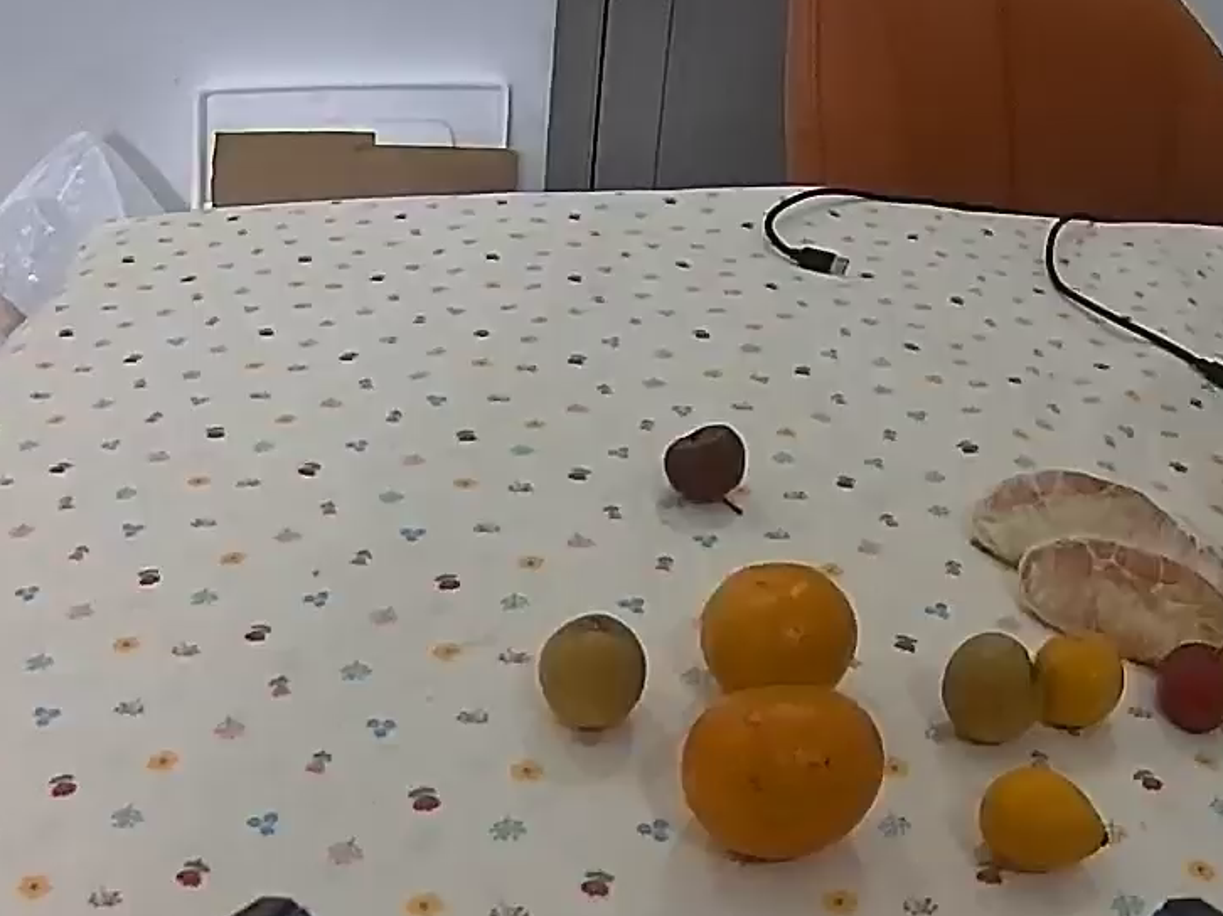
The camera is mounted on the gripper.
1. Would the brownish-green fruit at (595, 662) make it through a 6 cm-wide passage?
Yes.
2. Now find how far the white flower-print cloth at (192, 623) is from the brownish-green fruit at (595, 662). Answer in a sentence.
As the crow flies, the brownish-green fruit at (595, 662) to the white flower-print cloth at (192, 623) is 11.6 cm.
